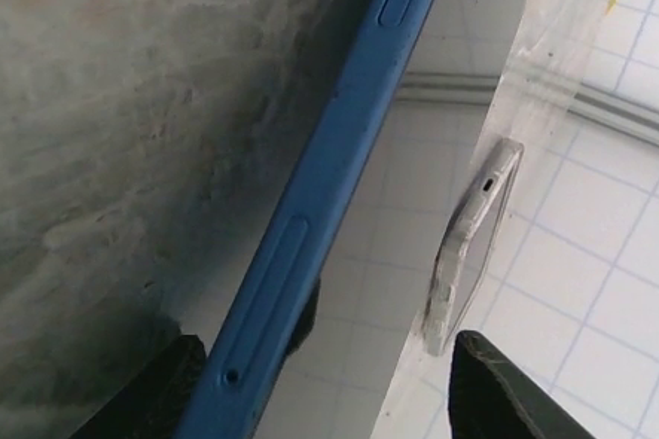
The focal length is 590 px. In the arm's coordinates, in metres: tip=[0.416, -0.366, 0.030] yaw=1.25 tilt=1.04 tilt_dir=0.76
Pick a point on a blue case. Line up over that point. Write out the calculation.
Blue case: pixel (229, 398)
Spot straight below the gripper: (229, 301)
Offset right in the picture ≈ -0.019 m
Offset up in the picture ≈ 0.035 m, ignoring height (the point only appears below the landing spot because of the viewpoint)
Picture right, in the arm's axes = (cos(yaw), sin(yaw)) = (cos(1.25), sin(1.25)) = (0.315, 0.949)
Picture up, in the arm's axes = (-sin(yaw), cos(yaw)) = (-0.949, 0.315)
Move = offset right · picture right + offset up · picture up = -0.019 · (0.315, 0.949) + 0.035 · (-0.949, 0.315) = (-0.039, -0.007) m
New position = tip + move = (0.416, -0.366) + (-0.039, -0.007) = (0.377, -0.373) m
Length of the move = √((-0.039)² + (-0.007)²) = 0.040 m
Lined up before moving (within 0.02 m)? 0.040 ≥ 0.02, so no
